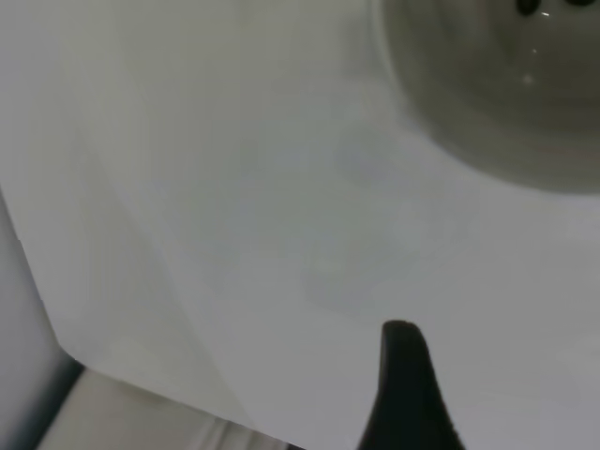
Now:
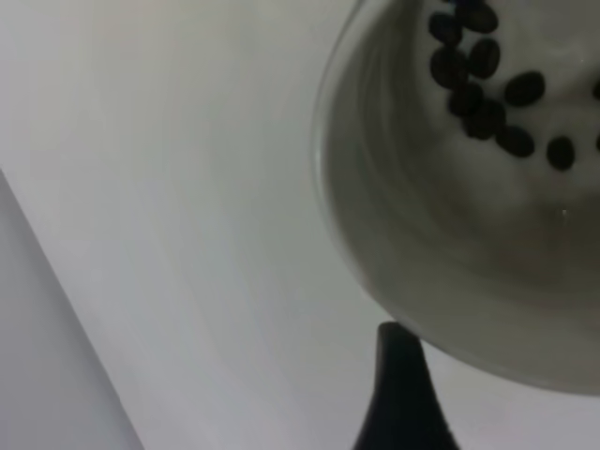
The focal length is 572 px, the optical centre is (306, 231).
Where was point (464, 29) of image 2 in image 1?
out of view
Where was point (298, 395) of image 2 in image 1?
out of view
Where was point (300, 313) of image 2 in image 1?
out of view
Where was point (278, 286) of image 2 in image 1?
out of view
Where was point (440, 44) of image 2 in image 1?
out of view
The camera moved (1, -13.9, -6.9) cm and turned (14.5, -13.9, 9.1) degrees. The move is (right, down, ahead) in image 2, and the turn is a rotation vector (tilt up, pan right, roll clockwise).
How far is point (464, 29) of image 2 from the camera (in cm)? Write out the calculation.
Same point in image 1: out of view, so can't triangulate
Estimated depth ≈ 14.7 cm
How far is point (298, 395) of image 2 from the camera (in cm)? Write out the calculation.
Same point in image 1: out of view, so can't triangulate
Estimated depth ≈ 25.6 cm
